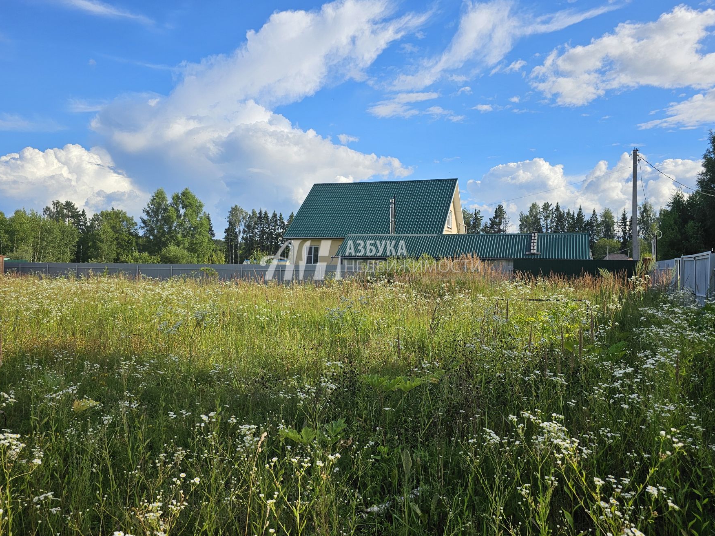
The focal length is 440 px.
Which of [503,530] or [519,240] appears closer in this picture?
[503,530]

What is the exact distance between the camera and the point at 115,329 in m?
6.26

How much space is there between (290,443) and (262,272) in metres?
19.1

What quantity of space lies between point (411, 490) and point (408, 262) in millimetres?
11666

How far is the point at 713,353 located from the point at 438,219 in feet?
84.4

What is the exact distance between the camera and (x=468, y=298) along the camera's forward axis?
735cm

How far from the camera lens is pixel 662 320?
18.0 ft

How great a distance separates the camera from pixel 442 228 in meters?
28.9

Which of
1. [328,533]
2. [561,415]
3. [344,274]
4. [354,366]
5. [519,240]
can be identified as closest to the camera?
[328,533]

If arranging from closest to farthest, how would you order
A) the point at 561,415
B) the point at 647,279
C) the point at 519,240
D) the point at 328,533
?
1. the point at 328,533
2. the point at 561,415
3. the point at 647,279
4. the point at 519,240

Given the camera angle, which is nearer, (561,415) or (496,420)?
(561,415)

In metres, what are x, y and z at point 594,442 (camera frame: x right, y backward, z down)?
(1.47, -2.69, 1.08)

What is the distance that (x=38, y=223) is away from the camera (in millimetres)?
54549

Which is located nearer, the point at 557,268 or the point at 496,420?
the point at 496,420

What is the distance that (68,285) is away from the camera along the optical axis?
9389mm

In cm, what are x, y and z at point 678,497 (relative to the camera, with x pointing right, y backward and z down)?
(165, -222, 118)

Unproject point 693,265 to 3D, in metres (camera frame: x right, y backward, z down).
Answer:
(8.84, -11.25, -0.08)

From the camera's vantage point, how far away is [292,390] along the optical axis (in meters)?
3.78

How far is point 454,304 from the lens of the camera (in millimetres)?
7325

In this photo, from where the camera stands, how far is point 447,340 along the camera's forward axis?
5025 mm

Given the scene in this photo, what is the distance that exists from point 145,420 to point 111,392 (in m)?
0.97

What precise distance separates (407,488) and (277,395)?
172cm

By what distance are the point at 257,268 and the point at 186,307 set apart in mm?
14671
